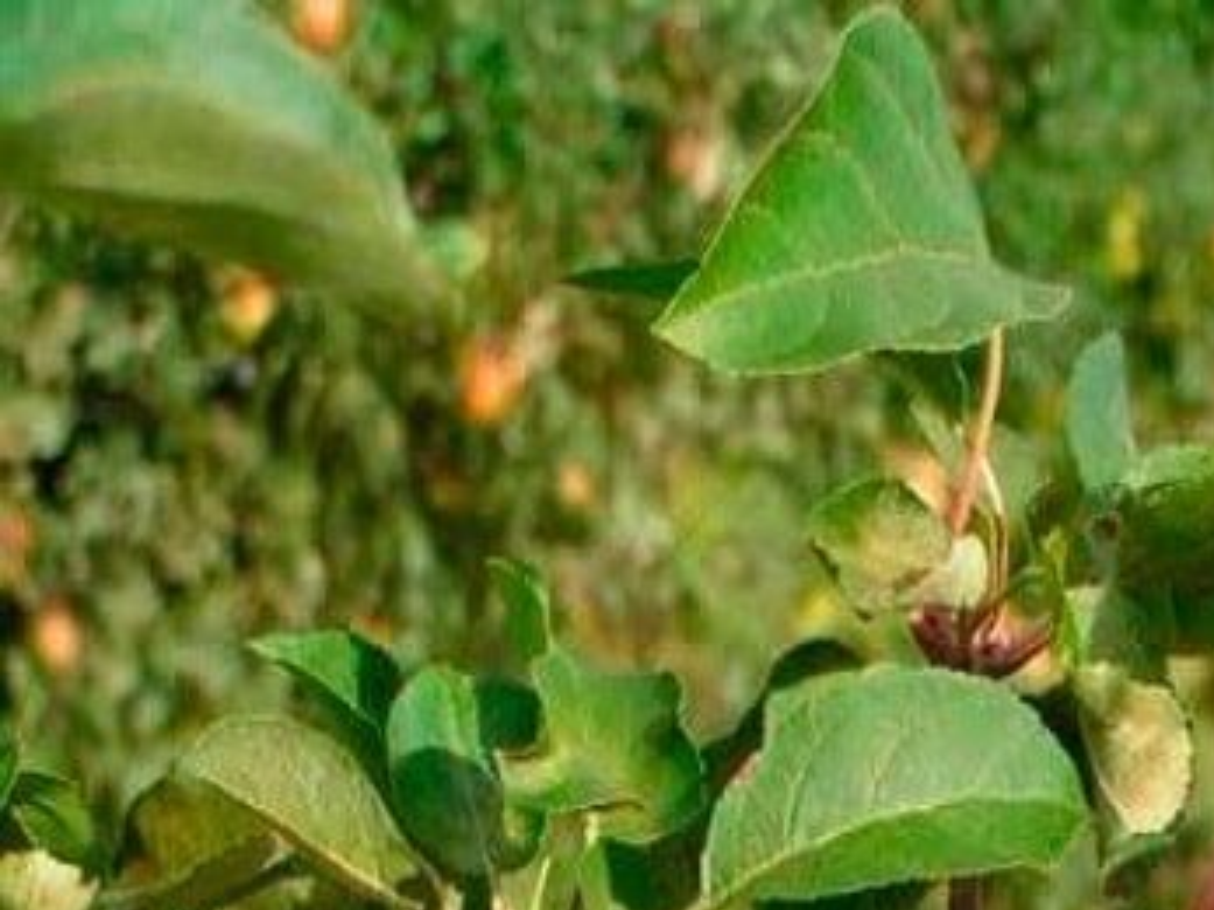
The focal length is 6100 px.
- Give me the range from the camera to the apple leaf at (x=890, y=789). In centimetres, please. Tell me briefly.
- 82.6 cm, roughly.
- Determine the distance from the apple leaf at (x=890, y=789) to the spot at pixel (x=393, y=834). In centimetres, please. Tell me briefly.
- Just about 6.8 cm.
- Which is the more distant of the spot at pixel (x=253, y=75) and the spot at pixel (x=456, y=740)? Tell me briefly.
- The spot at pixel (x=456, y=740).
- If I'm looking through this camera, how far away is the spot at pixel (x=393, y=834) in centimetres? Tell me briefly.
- The spot at pixel (x=393, y=834) sits about 83.0 cm away.
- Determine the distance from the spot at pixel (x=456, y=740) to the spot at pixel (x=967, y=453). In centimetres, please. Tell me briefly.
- About 12.8 cm, straight-line.
